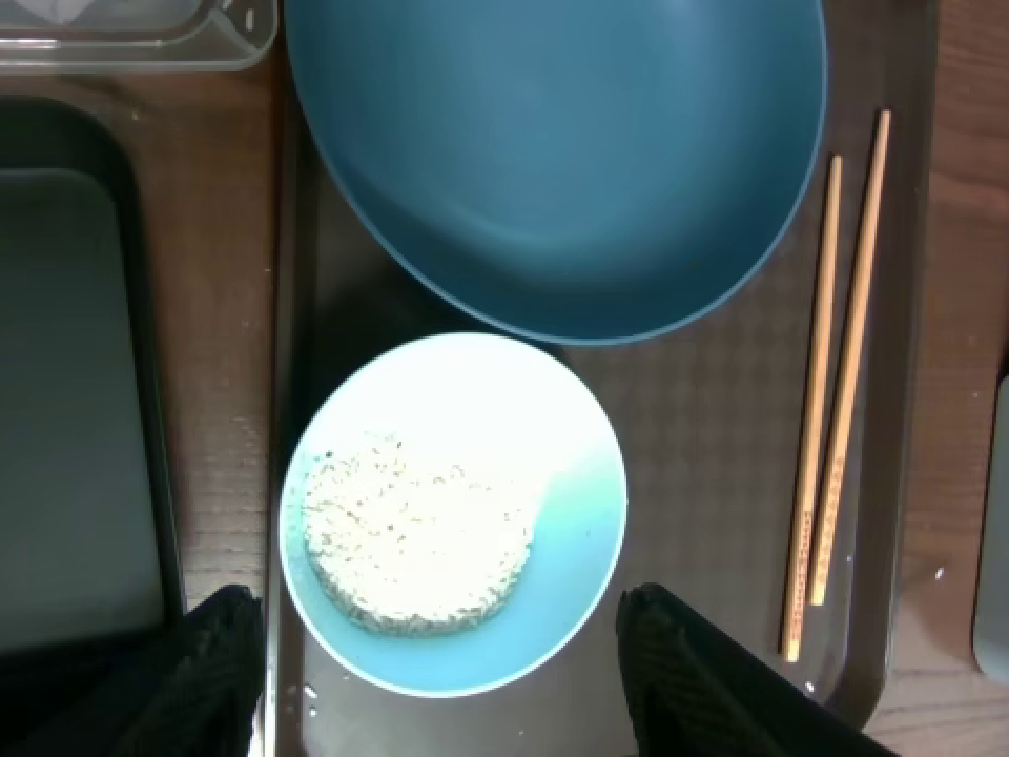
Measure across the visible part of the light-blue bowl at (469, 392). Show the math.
Physical size ~ 11.8 cm
Opposite edges: (452, 335), (452, 694)
Size in pixels = 694 - 335 = 359 px
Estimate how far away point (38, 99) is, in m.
0.218
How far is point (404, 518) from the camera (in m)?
0.250
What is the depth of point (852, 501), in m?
0.334
